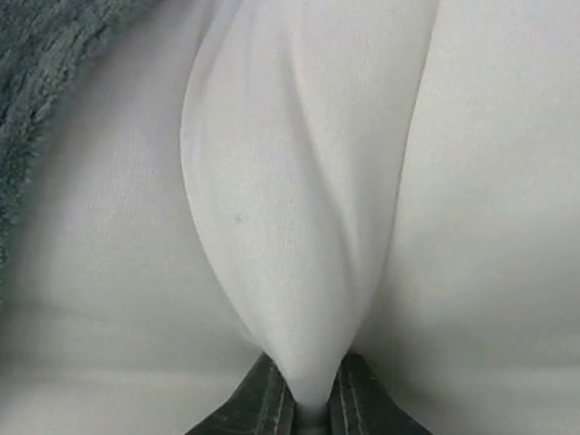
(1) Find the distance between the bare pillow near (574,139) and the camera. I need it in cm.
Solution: roughly 14.9 cm
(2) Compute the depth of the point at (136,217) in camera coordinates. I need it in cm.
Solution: roughly 18.9 cm
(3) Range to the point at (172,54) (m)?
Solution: roughly 0.215 m
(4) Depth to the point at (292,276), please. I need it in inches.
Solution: roughly 5.8 in
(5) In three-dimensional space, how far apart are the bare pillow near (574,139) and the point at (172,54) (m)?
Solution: roughly 0.130 m
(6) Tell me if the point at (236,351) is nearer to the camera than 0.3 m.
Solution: yes
